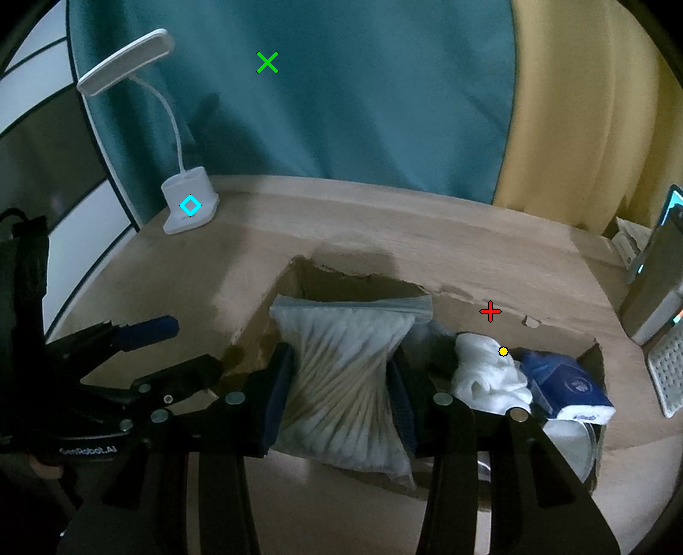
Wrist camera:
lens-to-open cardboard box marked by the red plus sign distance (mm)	153
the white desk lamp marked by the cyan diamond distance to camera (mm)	389
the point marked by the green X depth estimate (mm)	281
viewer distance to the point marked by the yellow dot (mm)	134
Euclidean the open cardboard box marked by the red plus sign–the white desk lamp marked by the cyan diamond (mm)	452
